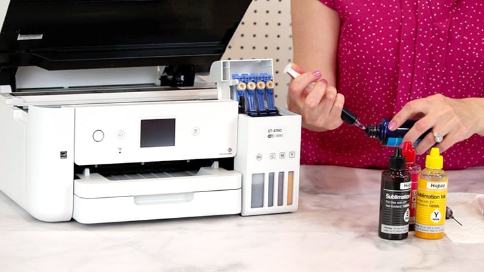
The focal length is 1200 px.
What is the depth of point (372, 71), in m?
2.05
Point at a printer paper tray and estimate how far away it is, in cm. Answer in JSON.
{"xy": [157, 197], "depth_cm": 167.7}
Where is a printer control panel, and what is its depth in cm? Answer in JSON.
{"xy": [155, 132], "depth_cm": 167.0}
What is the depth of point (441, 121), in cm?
170.9
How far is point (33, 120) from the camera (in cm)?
162.2
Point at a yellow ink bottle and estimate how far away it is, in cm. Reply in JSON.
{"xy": [432, 198], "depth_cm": 159.8}
